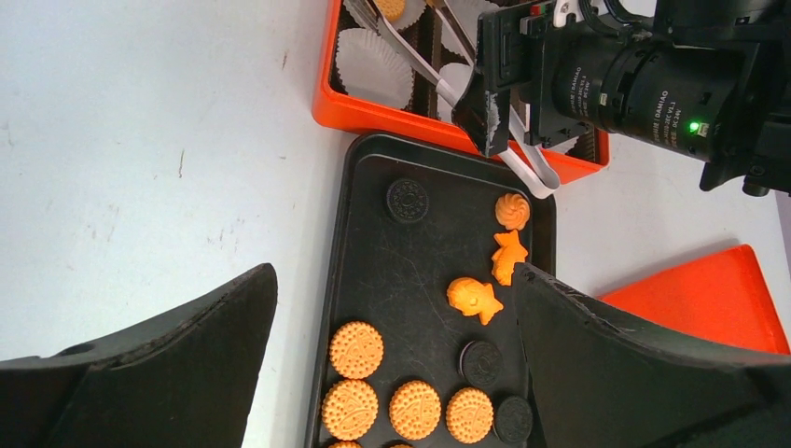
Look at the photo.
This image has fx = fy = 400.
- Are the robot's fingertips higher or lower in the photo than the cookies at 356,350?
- The robot's fingertips are higher in the photo.
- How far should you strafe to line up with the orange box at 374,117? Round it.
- Approximately 2 cm left.
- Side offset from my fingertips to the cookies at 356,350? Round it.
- Should be 3 cm left.
